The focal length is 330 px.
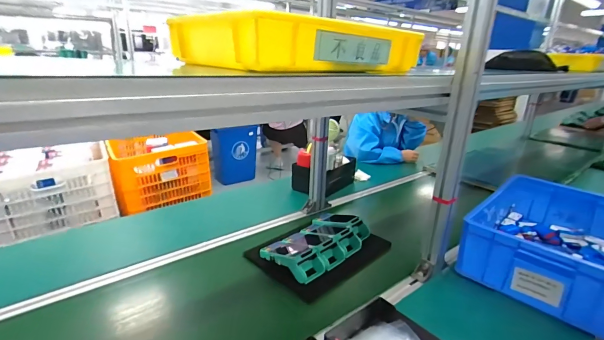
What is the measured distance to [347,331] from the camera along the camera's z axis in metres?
0.623

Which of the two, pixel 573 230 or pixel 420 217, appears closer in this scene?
pixel 573 230

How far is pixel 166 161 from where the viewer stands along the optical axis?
1678 millimetres

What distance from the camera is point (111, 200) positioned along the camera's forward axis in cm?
150.9

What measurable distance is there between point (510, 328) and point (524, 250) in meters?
0.185

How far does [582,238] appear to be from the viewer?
95.7cm

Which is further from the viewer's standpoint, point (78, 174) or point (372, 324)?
point (78, 174)

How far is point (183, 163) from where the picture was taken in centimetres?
172.8

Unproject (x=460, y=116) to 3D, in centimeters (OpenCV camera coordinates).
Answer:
(33.4, -11.3, 69.2)

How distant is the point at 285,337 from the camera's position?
85.9 centimetres

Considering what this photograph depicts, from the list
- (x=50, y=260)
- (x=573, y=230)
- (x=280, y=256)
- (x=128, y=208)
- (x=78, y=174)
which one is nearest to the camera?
(x=280, y=256)

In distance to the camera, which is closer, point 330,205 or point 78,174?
point 330,205

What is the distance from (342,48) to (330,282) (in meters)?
0.617

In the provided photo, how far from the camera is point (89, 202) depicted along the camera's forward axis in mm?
1468

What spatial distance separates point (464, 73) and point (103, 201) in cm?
153.1

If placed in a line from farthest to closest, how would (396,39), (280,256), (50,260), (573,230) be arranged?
(50,260) → (573,230) → (280,256) → (396,39)

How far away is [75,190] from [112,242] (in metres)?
0.279

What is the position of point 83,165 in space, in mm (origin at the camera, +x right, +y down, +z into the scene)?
(-973, -21, 1461)

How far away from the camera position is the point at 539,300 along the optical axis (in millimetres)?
728

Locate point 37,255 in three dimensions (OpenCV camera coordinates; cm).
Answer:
(-95.1, 30.6, 118.0)

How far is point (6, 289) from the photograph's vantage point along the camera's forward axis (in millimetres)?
1033

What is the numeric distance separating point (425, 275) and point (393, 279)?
8.4 centimetres

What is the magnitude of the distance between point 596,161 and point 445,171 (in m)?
1.594
